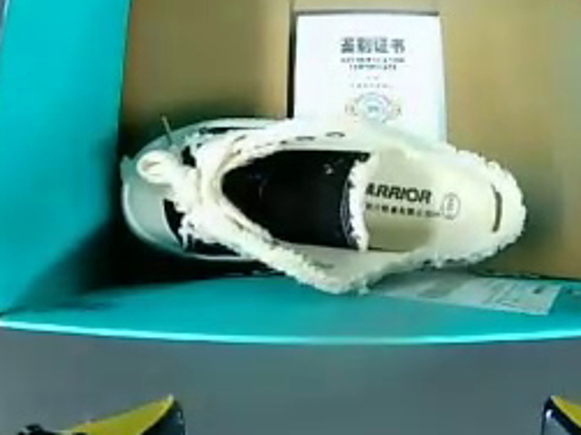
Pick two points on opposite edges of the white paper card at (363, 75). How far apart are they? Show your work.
Real size ~ 11.0 cm
Edges: (295, 75), (443, 75)
Size in pixels = 443 - 295 = 148 px
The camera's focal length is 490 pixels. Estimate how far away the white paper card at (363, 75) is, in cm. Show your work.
Depth = focal length * real size / size in pixels = 490 * 11.0 / 148 = 36.4 cm
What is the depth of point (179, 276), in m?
0.333
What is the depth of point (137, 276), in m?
0.336
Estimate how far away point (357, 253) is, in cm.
27.6
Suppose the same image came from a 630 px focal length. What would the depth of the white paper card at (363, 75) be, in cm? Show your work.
Depth = focal length * real size / size in pixels = 630 * 11.0 / 148 = 46.8 cm
